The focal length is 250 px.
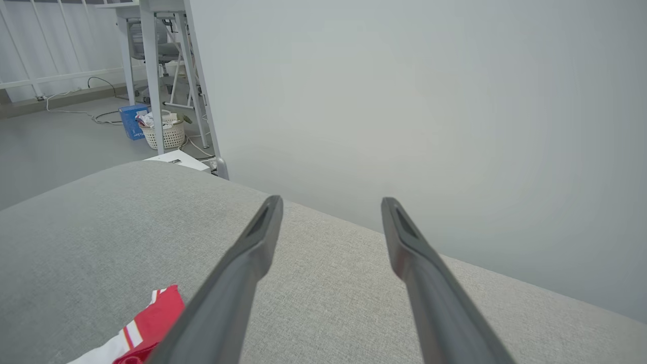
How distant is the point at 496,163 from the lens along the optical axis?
0.429 meters

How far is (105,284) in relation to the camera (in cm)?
28.7

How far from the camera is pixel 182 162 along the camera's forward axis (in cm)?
99.2

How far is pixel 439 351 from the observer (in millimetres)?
57

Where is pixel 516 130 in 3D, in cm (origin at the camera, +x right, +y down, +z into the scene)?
(31.0, -8.3, 39.3)

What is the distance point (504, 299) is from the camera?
0.304 meters

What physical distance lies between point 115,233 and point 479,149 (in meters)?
0.600

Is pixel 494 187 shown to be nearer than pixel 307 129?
Yes

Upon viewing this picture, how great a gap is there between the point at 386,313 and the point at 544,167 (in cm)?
35.7

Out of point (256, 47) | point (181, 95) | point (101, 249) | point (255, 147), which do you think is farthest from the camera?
point (181, 95)

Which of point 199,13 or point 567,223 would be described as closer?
point 567,223

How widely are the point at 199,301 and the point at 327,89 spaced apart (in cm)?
52.6

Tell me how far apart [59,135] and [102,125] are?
287 mm

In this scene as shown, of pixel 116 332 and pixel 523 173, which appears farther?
pixel 523 173

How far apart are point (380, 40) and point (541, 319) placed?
466 mm

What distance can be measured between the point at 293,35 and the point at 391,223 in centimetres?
53.9

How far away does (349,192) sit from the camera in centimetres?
63.1

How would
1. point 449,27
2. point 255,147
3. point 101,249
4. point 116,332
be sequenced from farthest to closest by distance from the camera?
point 255,147, point 449,27, point 101,249, point 116,332

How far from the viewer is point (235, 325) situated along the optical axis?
61 millimetres

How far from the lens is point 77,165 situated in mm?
1376

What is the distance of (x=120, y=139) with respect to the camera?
169.4cm

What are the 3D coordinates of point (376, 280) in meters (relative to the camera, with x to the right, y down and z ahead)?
(0.066, 0.123, 0.313)

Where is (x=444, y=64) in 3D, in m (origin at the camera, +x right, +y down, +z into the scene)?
(0.199, -0.192, 0.404)
